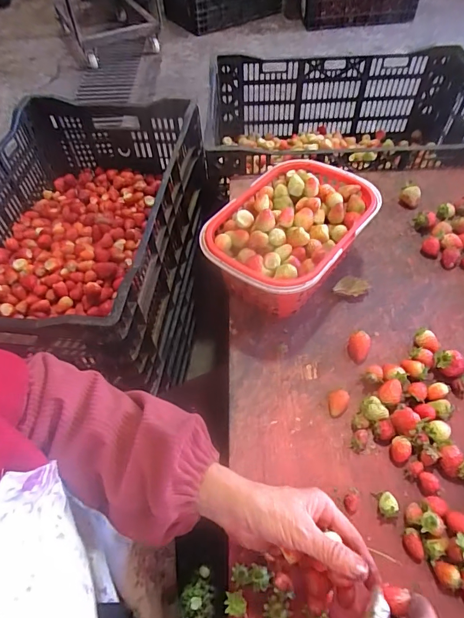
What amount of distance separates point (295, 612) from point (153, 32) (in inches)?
87.10

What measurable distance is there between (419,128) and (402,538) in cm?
96.0

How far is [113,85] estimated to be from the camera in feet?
5.584

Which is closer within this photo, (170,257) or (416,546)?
(416,546)

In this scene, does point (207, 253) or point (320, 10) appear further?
point (320, 10)

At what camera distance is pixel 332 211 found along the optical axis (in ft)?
1.794

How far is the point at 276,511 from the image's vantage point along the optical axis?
319mm

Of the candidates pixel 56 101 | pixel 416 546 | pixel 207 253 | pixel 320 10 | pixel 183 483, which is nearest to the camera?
pixel 183 483

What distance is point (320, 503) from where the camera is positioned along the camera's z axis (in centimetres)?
34.0

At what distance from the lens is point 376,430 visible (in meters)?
0.443

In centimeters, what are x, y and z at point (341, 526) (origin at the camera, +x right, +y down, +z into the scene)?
(9.2, 18.3, 33.7)

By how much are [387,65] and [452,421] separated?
82.8 cm

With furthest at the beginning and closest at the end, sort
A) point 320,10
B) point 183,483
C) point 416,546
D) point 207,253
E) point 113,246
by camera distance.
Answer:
point 320,10 > point 113,246 > point 207,253 > point 416,546 > point 183,483

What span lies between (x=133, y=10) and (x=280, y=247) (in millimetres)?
2095

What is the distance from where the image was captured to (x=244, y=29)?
6.680 feet

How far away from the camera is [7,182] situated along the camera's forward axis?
0.799 metres

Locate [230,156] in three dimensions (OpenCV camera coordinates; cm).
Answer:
(-0.3, -28.0, 73.6)

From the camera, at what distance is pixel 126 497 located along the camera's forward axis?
33.3cm

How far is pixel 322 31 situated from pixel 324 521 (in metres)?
2.228

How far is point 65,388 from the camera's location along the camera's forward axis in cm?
36.7

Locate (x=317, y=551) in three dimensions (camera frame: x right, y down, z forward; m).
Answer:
(0.065, 0.184, 0.304)

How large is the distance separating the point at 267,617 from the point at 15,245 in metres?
0.755

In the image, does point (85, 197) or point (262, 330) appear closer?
point (262, 330)
